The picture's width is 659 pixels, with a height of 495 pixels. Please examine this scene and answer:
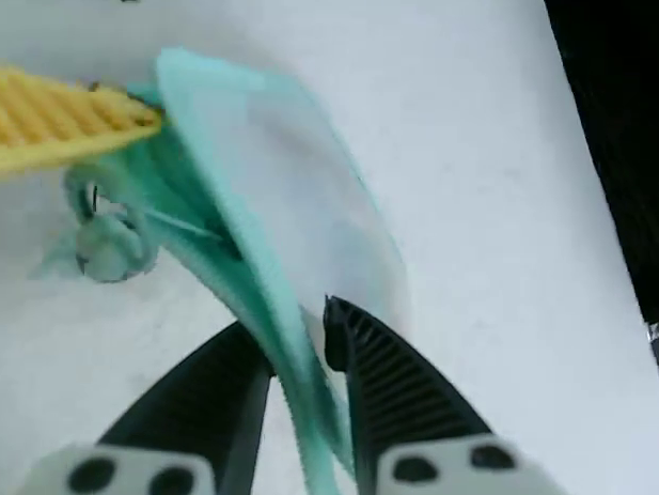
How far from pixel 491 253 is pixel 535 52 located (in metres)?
0.188

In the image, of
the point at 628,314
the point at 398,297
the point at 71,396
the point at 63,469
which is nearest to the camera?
the point at 63,469

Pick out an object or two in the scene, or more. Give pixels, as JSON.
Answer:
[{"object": "teal pouch", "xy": [270, 194]}]

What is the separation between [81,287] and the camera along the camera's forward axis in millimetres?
239

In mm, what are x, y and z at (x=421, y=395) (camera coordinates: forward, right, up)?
(97, 19, -30)

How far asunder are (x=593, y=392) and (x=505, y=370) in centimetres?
9.8

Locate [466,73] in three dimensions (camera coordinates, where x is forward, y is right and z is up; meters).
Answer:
(0.374, 0.107, 0.136)

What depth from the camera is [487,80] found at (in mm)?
383

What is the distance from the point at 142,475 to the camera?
7.1 cm

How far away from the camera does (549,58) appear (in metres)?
0.420

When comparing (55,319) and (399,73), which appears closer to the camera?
(55,319)

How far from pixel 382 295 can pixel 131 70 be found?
0.628 ft

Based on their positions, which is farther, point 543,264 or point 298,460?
point 543,264

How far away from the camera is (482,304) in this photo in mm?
350

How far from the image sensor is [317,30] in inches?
12.59

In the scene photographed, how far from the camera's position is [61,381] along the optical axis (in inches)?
9.07

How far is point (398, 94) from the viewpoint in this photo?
1.124 feet

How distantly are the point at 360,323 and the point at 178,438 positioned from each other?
55mm
